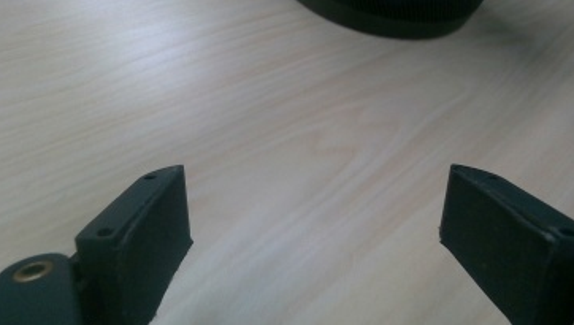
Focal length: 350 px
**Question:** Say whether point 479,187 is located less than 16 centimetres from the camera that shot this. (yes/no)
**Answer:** yes

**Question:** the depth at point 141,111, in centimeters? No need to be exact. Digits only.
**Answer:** 19

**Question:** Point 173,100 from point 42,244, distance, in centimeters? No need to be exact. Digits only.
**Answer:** 10

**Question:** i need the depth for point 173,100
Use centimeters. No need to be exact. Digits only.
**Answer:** 20

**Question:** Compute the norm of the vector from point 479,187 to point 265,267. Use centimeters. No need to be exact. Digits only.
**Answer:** 10

